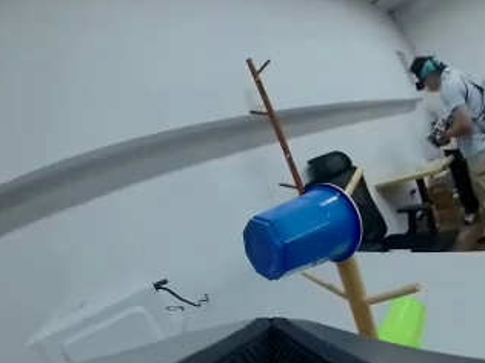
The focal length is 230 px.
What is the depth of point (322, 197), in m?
0.178
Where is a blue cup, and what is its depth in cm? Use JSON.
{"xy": [317, 228], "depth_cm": 16.2}
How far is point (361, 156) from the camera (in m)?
1.915
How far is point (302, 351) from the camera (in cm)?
7.9
